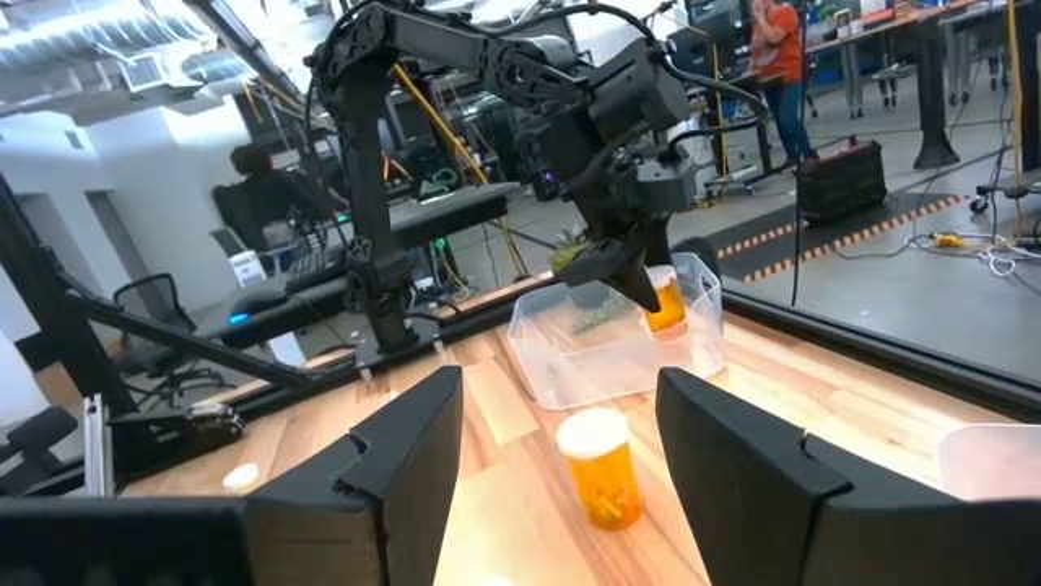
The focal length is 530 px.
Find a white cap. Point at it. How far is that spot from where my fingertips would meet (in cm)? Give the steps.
Where the fingertips would meet: at (567, 384), depth ~ 10.9 cm
White cap: at (594, 430), depth ~ 34.5 cm
Ahead = object depth - fingertip depth = 34.5 - 10.9 = 23.6 cm
Right of the fingertips ~ 4.0 cm
Down from the fingertips ~ 7.0 cm
Total distance = sqrt(ahead**2 + right**2 + down**2) = sqrt(23.6**2 + 4.0**2 + 7.0**2) = 24.9 cm
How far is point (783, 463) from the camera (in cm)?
6.6
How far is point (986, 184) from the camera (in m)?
2.829
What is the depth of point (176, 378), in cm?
317.3
